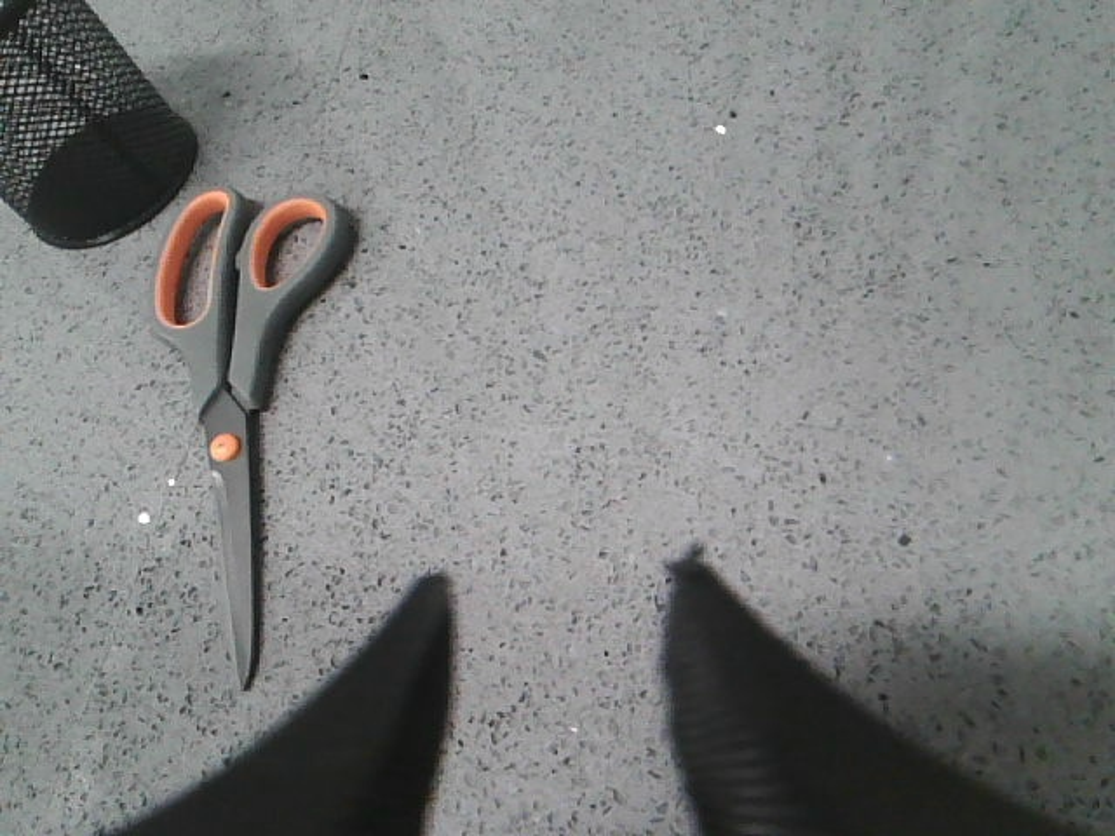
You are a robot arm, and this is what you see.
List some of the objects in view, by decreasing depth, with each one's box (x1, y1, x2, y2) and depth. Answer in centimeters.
1. black mesh pen holder: [0, 0, 197, 247], 35.2 cm
2. orange and gray scissors: [155, 190, 355, 688], 31.3 cm

